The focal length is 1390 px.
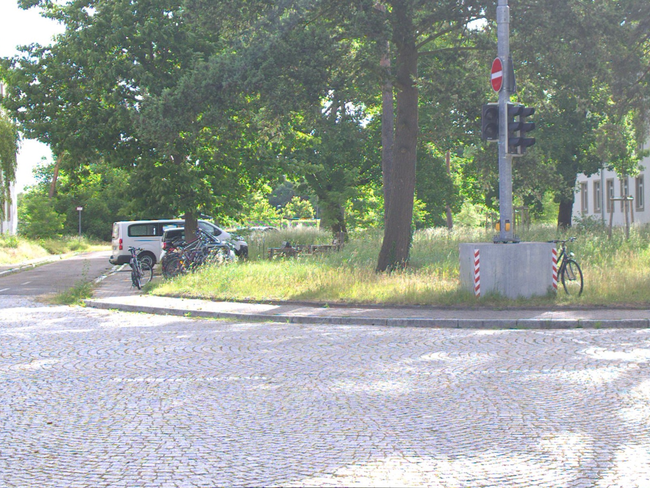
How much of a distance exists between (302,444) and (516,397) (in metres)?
3.09

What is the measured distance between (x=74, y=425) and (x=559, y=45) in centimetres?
2331

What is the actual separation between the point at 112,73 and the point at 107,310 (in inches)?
599

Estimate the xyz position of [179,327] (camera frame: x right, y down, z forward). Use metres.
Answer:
(-2.23, 1.26, 21.22)

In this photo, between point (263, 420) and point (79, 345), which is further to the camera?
point (79, 345)

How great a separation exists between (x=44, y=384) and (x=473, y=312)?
10814mm

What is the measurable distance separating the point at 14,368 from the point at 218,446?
232 inches

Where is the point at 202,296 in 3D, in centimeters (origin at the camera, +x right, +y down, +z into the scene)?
(-245, 104, 2790)

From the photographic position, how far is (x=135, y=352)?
53.8ft

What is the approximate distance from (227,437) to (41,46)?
35176 millimetres

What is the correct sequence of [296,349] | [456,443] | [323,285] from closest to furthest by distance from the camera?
[456,443] → [296,349] → [323,285]

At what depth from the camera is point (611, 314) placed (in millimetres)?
22128

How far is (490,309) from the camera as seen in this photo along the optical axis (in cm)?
2320

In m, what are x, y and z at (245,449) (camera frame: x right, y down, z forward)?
(-0.54, 1.40, 9.59)

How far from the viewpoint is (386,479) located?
27.5 feet

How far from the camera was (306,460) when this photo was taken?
9027 mm

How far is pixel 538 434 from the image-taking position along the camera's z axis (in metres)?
10.2

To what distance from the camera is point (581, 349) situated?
16425mm

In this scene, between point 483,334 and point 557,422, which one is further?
point 483,334

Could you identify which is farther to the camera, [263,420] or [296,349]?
[296,349]

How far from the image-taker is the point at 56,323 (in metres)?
22.4

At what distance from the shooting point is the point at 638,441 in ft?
32.2

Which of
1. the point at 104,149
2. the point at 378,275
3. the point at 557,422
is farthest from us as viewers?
the point at 104,149
